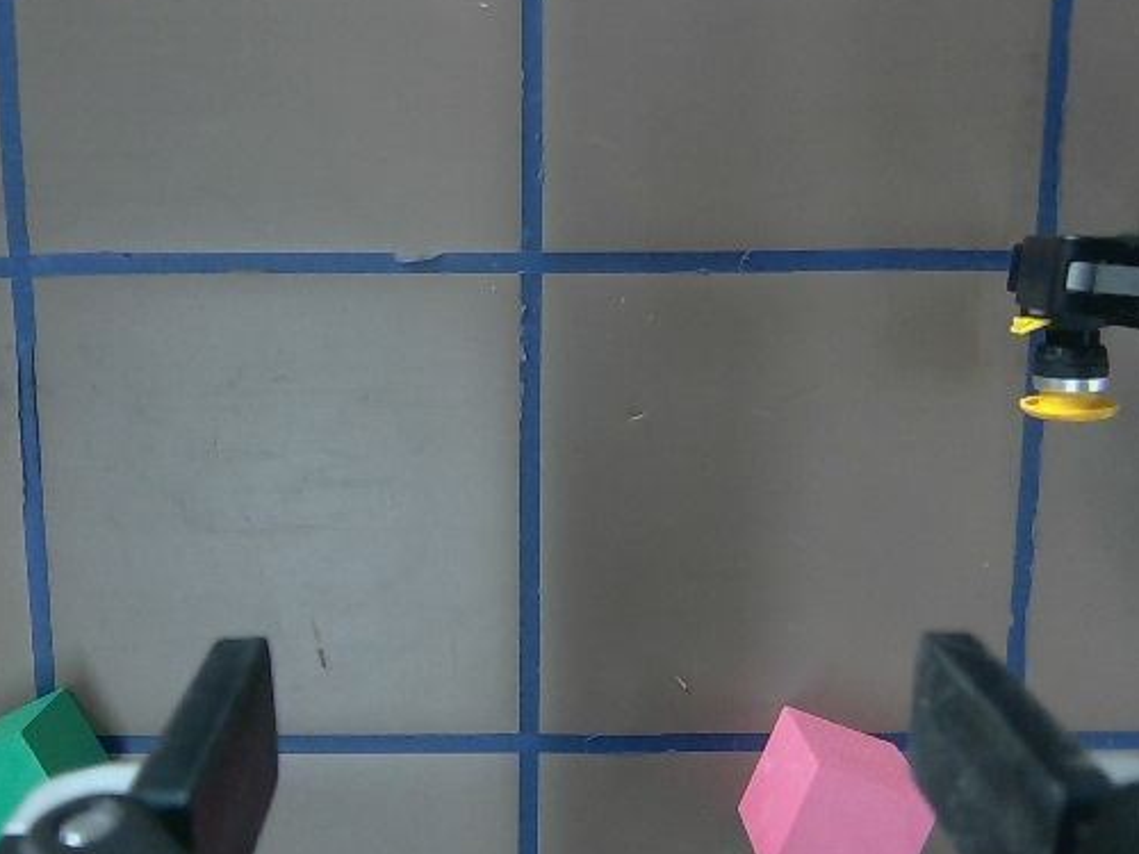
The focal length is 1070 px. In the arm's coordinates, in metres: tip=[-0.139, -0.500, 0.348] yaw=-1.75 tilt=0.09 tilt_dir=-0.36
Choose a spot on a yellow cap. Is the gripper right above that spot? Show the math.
Yellow cap: at (1051, 404)
Where the gripper would land: (545, 398)
Gap right in the picture ≈ 0.207 m
Gap up in the picture ≈ 0.003 m
Picture right, in the arm's axes = (cos(yaw), sin(yaw)) = (cos(-1.75), sin(-1.75)) = (-0.178, -0.984)
Picture up, in the arm's axes = (-sin(yaw), cos(yaw)) = (0.984, -0.178)
Move = gap right × picture right + gap up × picture up = 0.207 × (-0.178, -0.984) + 0.003 × (0.984, -0.178) = (-0.034, -0.204) m
New position = tip + move = (-0.139, -0.500) + (-0.034, -0.204) = (-0.173, -0.704) m
Distance to move = √((-0.034)² + (-0.204)²) = 0.207 m
Lined up (within 0.02 m)? 0.207 ≥ 0.02, so no
